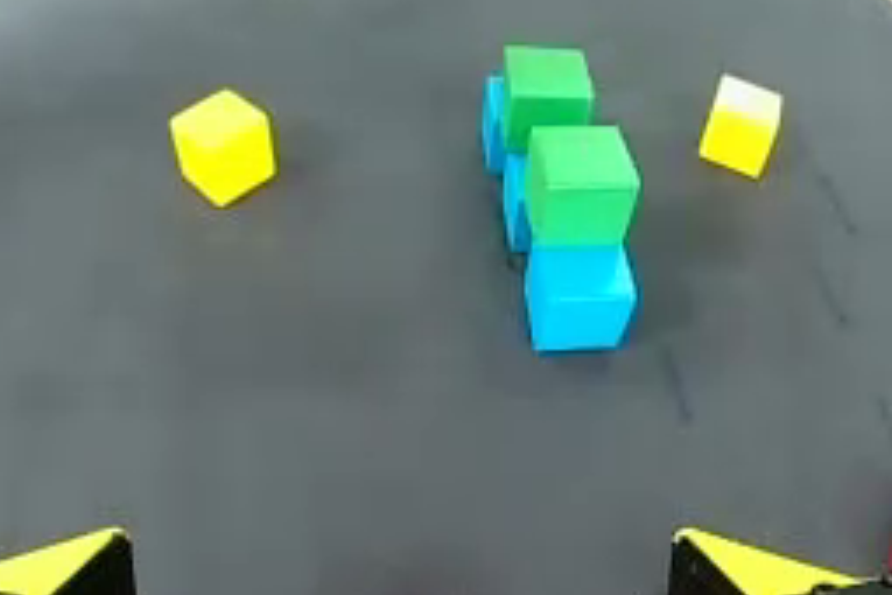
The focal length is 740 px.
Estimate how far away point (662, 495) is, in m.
0.221
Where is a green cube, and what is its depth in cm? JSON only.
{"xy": [582, 187], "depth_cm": 22.3}
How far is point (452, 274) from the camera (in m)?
0.276
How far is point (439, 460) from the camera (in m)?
0.228
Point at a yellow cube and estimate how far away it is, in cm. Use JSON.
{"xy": [222, 134], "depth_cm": 28.0}
